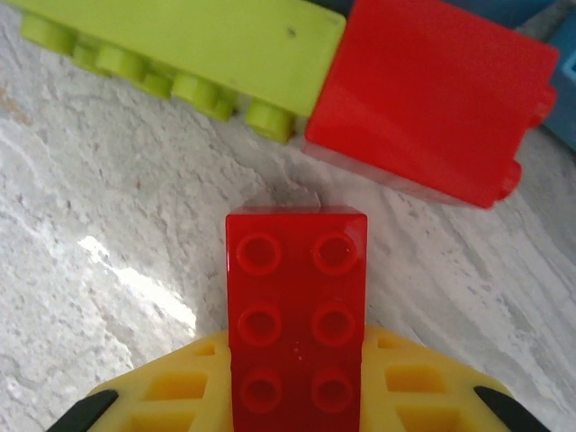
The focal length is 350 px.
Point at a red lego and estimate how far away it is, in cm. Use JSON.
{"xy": [297, 260], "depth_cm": 7.5}
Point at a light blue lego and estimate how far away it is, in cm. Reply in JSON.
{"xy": [561, 121], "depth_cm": 8.6}
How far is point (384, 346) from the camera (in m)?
0.08
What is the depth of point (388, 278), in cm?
10.0
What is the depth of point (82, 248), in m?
0.10
